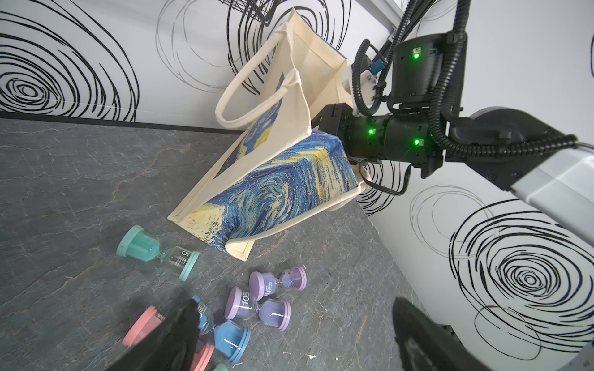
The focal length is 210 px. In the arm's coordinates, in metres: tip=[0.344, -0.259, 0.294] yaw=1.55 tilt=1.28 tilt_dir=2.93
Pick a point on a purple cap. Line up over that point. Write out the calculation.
Purple cap: at (283, 326)
Where the gripper would land: (179, 364)
Offset right in the image ≈ 0.138 m
Offset up in the image ≈ 0.050 m
Image right, in the arm's axes = (cos(yaw), sin(yaw)) = (cos(1.55), sin(1.55)) = (0.021, 1.000)
Image up, in the arm's axes = (-sin(yaw), cos(yaw)) = (-1.000, 0.021)
Move = offset right × image right + offset up × image up = 0.138 × (0.021, 1.000) + 0.050 × (-1.000, 0.021) = (-0.047, 0.139) m
Goal = tip + move = (0.344, -0.259) + (-0.047, 0.139) = (0.297, -0.120) m
Length of the move = √((-0.047)² + 0.139²) = 0.147 m
Lined up before the move (within 0.02 m)? 0.147 ≥ 0.02, so no
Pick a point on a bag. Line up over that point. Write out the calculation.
Bag: at (283, 174)
Where the gripper would land: (179, 364)
Offset right in the image ≈ 0.039 m
Offset up in the image ≈ 0.189 m
Image right, in the arm's axes = (cos(yaw), sin(yaw)) = (cos(1.55), sin(1.55)) = (0.021, 1.000)
Image up, in the arm's axes = (-sin(yaw), cos(yaw)) = (-1.000, 0.021)
Move = offset right × image right + offset up × image up = 0.039 × (0.021, 1.000) + 0.189 × (-1.000, 0.021) = (-0.188, 0.043) m
Goal = tip + move = (0.344, -0.259) + (-0.188, 0.043) = (0.156, -0.216) m
Length of the move = √((-0.188)² + 0.043²) = 0.193 m
Lined up before the move (within 0.02 m)? 0.193 ≥ 0.02, so no
